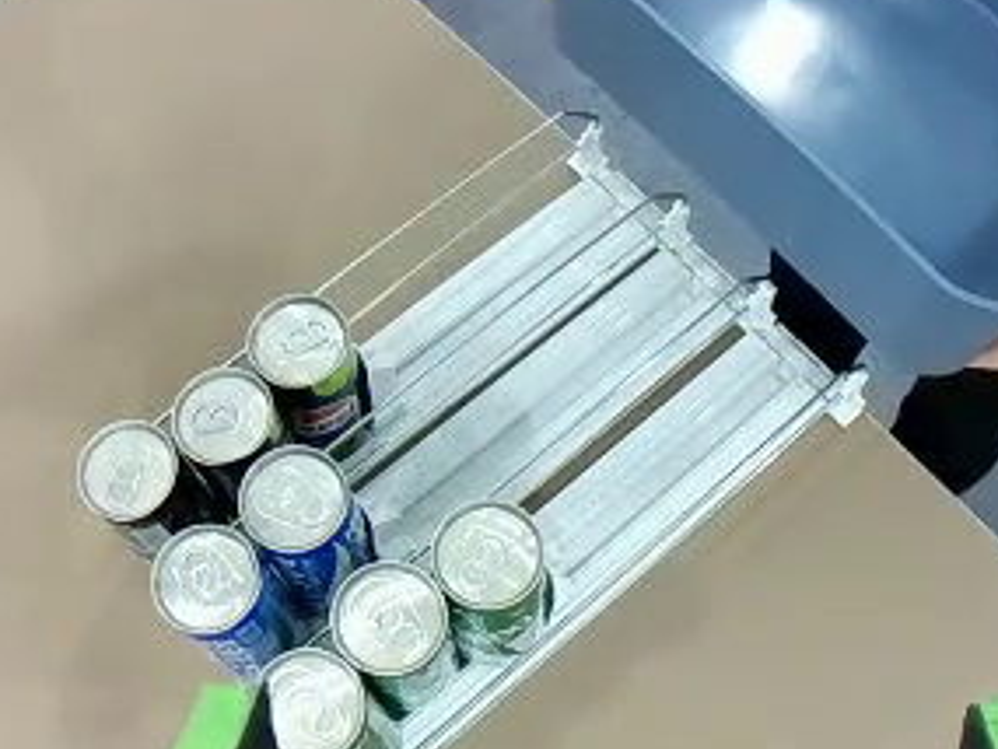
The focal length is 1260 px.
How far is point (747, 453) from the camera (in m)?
0.724
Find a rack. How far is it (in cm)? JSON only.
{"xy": [579, 372], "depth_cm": 74.2}
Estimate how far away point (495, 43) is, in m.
1.941
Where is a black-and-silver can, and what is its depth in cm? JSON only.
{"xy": [495, 575], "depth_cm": 55.5}
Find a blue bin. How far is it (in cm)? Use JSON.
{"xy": [866, 26], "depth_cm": 60.4}
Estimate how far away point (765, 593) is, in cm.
69.8
